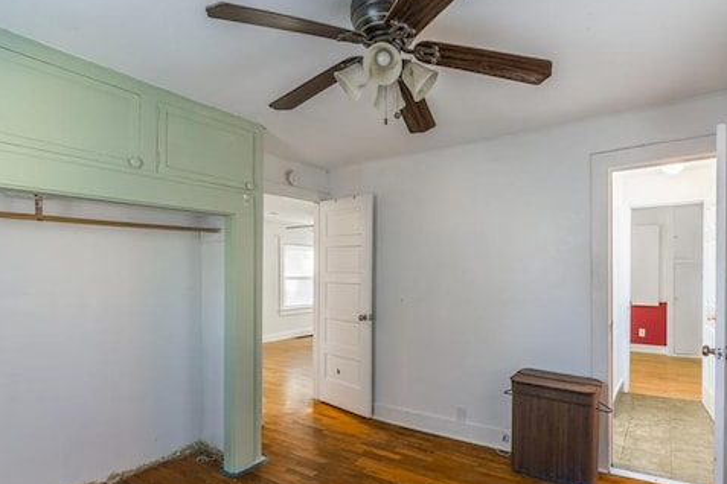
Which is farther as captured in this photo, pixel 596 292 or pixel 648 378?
pixel 648 378

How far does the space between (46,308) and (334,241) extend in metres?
2.33

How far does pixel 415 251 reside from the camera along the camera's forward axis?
3721 millimetres

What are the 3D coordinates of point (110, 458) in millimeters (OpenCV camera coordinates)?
(-1658, 1448, 2798)

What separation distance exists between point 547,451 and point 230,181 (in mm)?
2839

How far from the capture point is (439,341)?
11.5 feet

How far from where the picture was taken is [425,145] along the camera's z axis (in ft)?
11.6

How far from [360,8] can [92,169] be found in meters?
1.65

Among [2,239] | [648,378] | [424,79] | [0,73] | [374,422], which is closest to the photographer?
[424,79]

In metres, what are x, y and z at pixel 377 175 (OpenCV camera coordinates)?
(0.16, -0.64, 4.05)

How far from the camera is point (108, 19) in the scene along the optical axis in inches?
77.3

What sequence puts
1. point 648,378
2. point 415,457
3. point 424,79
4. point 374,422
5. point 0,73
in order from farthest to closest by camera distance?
point 648,378 > point 374,422 > point 415,457 > point 0,73 > point 424,79

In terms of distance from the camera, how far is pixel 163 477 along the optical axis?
2.83 metres

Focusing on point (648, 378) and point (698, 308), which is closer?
point (648, 378)

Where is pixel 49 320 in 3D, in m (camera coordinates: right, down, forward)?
(-1.86, 0.48, 2.62)

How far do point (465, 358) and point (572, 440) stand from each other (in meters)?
1.03

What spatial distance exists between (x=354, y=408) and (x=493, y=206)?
2.33 metres

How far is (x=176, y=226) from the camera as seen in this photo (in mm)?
3174

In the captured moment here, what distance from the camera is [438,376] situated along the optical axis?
3.47 meters

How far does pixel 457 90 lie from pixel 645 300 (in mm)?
5718

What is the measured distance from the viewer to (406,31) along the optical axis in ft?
4.98

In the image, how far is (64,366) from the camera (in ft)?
8.70

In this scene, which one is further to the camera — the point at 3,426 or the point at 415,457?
the point at 415,457
